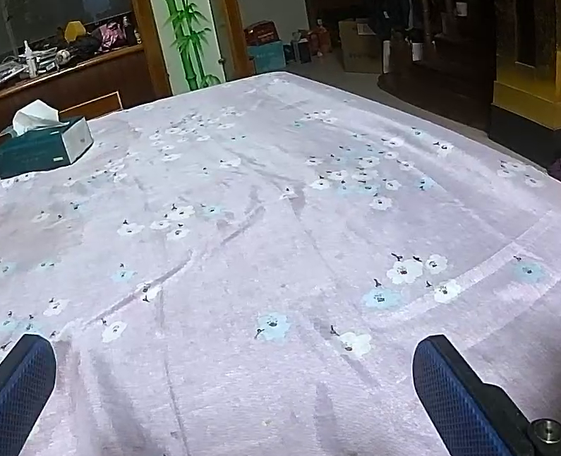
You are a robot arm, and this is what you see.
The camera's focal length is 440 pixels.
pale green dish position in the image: Not found.
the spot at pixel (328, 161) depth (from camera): 0.45 m.
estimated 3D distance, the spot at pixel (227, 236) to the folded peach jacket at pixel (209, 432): No folded peach jacket visible.
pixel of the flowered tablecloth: (209, 238)
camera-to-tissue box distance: 0.56 m.
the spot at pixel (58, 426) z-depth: 0.20 m.
